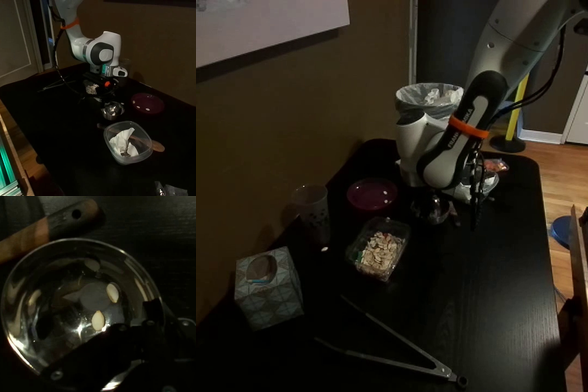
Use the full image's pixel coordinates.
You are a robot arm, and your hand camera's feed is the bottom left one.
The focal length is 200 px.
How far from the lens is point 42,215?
0.646ft

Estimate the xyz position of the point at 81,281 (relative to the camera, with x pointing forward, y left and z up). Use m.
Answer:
(0.186, 0.015, 0.011)

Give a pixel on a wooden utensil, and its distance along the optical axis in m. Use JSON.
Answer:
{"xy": [5, 250], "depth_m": 0.199}

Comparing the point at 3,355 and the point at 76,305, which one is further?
the point at 3,355

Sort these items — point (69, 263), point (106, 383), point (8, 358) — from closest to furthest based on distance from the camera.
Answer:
point (106, 383)
point (69, 263)
point (8, 358)

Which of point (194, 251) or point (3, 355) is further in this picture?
point (3, 355)

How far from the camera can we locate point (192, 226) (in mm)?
176

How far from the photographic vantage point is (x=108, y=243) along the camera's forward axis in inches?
7.57

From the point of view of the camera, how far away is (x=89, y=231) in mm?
192

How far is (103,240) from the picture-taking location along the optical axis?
19.3 cm

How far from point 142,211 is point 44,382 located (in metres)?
0.161

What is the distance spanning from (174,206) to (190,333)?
122mm

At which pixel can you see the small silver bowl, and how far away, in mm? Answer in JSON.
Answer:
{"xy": [51, 278], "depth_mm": 182}

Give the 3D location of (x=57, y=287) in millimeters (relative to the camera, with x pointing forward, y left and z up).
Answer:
(187, 37, 6)

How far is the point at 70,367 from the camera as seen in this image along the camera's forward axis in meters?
0.090

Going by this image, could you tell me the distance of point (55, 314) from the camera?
19.1 cm

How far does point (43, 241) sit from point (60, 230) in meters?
0.019

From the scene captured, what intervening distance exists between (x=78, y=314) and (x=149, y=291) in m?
0.071

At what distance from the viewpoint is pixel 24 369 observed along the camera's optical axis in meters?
0.243
